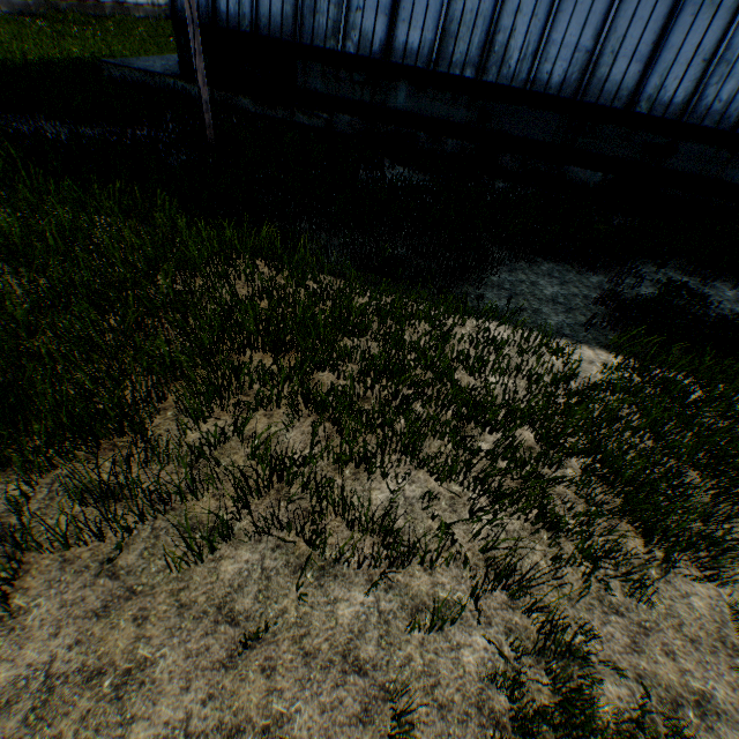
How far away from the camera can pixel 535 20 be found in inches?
397

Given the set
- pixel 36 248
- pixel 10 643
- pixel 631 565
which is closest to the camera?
pixel 10 643

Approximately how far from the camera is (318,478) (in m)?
3.65

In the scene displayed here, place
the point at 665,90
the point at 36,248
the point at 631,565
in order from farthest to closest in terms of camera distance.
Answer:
1. the point at 665,90
2. the point at 36,248
3. the point at 631,565

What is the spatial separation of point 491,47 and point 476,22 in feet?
2.49

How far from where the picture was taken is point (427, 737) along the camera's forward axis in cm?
245

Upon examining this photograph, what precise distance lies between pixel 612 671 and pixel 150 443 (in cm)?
427

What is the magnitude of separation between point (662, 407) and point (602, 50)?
1096 cm

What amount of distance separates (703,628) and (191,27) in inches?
490

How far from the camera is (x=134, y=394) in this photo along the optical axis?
12.5 ft

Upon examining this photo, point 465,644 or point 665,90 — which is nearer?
point 465,644

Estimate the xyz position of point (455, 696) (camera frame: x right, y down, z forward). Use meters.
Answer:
(0.61, 2.32, 2.62)

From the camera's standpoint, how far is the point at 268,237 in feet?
19.3

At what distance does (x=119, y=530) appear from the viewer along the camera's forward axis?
3.08m

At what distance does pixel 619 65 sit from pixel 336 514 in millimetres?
13784

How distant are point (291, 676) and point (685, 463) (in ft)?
15.1

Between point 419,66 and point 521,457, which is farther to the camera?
point 419,66

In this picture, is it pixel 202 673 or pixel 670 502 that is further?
pixel 670 502

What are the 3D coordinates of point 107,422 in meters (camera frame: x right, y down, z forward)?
(-2.50, 0.50, 3.53)

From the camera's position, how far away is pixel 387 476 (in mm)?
3609

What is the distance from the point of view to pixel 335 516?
11.1 feet

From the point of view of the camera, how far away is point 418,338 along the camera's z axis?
5.01 meters

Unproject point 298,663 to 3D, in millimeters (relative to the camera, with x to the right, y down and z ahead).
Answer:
(-505, 2091, 2629)
